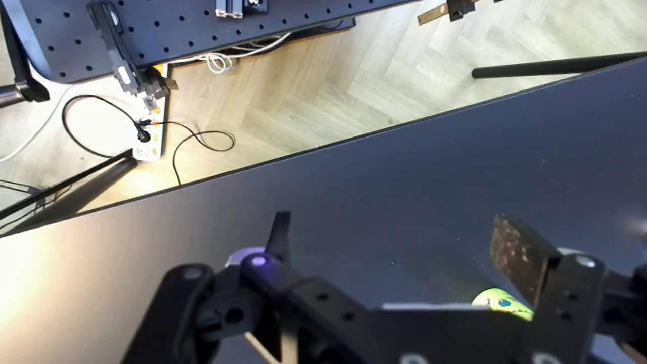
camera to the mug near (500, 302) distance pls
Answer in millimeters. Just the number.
647
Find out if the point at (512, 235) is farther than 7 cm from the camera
yes
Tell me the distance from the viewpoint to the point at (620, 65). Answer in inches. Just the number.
24.3
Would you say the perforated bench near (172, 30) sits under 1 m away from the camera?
yes
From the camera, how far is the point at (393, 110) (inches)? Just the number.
55.8
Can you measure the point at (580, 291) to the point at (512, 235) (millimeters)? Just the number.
51
